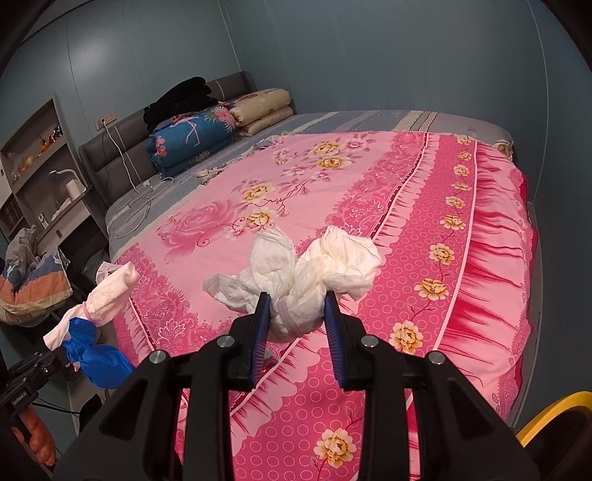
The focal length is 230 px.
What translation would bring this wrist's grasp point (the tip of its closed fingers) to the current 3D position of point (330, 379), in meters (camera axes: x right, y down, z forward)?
(0.041, 0.144, 0.124)

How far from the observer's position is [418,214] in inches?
17.26

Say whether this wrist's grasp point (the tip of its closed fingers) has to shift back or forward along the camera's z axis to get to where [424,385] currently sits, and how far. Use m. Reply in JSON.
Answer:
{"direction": "back", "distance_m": 0.071}

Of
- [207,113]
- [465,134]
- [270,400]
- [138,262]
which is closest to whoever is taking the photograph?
[270,400]

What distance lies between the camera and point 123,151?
53.54 inches

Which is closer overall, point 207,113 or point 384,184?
point 384,184

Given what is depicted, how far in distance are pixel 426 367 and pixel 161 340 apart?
1.473 ft

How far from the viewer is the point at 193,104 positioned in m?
1.293

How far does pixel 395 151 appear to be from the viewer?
0.679 metres

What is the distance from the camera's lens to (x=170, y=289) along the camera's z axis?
1.563ft

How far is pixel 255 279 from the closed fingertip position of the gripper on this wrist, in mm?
29

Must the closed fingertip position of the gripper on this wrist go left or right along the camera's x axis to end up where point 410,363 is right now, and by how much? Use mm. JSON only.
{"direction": "right", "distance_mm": 41}

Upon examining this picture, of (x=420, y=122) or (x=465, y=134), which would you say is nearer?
(x=465, y=134)

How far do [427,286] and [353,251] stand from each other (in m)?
0.262

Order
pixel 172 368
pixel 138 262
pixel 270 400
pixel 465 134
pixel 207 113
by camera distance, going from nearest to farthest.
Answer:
1. pixel 172 368
2. pixel 270 400
3. pixel 138 262
4. pixel 465 134
5. pixel 207 113

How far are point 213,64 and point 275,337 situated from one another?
103.87 inches

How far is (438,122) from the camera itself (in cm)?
94.4

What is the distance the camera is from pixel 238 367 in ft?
0.225

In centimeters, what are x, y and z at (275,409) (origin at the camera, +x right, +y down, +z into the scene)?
(-2.9, 21.8, 23.3)

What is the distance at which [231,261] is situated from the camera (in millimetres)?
504

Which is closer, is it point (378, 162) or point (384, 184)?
point (384, 184)

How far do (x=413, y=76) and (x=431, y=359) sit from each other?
1676 millimetres

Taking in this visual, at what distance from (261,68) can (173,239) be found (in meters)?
2.085

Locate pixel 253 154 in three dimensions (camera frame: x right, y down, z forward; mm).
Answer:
(-218, -422, 1051)

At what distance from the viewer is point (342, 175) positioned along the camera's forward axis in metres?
0.650

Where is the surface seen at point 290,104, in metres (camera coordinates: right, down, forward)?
(-0.070, -1.304, 1.905)

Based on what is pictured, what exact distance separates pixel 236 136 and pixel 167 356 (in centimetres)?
191.8
